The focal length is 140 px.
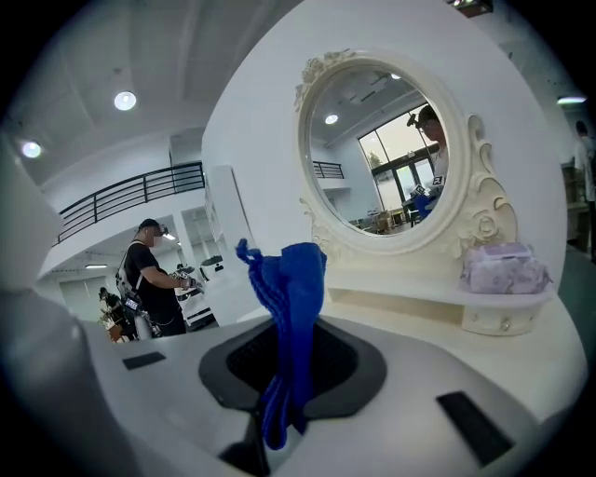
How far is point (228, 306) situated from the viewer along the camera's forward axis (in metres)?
1.07

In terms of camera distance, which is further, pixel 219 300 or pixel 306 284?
pixel 219 300

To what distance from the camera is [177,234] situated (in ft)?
8.09

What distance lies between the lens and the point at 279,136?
56.8 centimetres

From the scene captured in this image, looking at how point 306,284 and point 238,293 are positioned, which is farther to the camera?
point 238,293

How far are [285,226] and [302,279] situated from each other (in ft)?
2.24

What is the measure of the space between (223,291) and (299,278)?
1224 mm

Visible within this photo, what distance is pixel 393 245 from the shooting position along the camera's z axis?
1.116 ft

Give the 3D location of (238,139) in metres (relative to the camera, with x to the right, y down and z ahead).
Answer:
(-0.471, -0.822, 0.928)

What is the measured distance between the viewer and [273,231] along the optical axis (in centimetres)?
89.2

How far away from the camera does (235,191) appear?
121.5 cm

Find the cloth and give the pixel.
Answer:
(290, 299)

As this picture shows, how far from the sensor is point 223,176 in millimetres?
1161

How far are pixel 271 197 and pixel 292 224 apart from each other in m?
0.23

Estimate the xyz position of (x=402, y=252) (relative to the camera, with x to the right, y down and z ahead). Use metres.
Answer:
(0.278, 0.028, 0.323)

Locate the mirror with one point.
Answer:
(382,149)

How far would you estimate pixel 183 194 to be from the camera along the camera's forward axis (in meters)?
2.58

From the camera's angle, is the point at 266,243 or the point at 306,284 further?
the point at 266,243

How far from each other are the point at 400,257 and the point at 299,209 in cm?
43.7
